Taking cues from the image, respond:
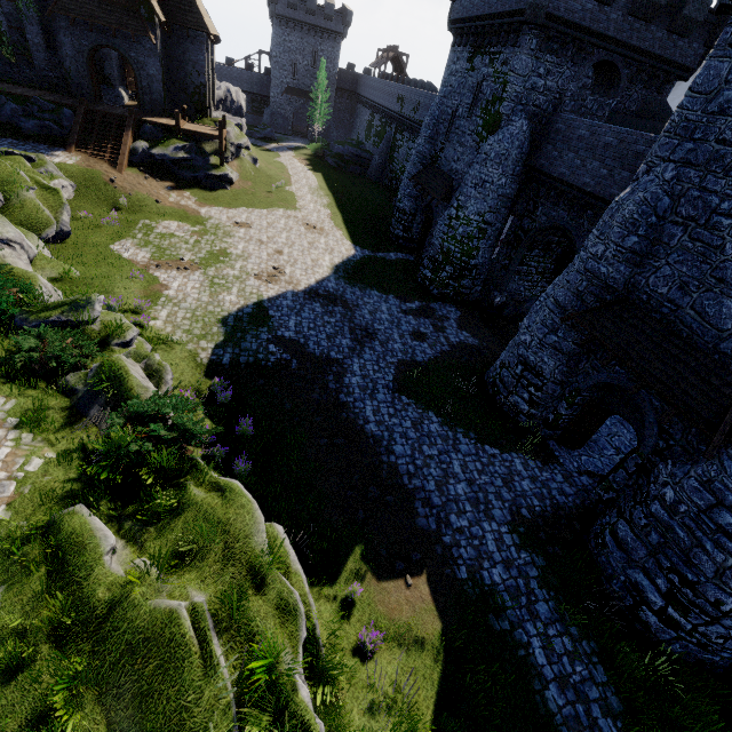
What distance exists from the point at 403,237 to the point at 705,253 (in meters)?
22.4

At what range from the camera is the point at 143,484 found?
8359mm

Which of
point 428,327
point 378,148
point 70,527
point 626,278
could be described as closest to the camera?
point 70,527

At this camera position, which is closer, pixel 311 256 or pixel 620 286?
pixel 620 286

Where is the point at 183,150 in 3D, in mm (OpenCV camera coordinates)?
(-13621, -16098, 27328)

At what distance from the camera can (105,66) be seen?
32281 mm

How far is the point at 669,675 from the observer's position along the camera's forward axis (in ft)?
31.7

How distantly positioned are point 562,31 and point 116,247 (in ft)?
81.4

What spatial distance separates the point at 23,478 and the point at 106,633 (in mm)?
3987

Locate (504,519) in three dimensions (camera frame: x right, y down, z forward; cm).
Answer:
(461, 510, 1214)

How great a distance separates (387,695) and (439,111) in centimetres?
3153

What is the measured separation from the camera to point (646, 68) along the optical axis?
1919cm

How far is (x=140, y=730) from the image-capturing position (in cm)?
521

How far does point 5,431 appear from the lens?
8266 millimetres

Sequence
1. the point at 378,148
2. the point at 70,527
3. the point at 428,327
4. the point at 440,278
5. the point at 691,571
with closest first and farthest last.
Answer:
the point at 70,527, the point at 691,571, the point at 428,327, the point at 440,278, the point at 378,148

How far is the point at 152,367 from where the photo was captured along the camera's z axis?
11234 millimetres

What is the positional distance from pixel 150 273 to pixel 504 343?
20.0 m

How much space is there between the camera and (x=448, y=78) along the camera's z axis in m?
25.0

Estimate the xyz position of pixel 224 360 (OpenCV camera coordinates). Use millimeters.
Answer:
(-5762, -210, 14930)

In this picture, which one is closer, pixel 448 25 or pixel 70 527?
pixel 70 527

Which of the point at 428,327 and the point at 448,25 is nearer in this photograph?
the point at 428,327

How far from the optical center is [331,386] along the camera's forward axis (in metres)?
15.4

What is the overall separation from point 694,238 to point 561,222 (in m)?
9.48
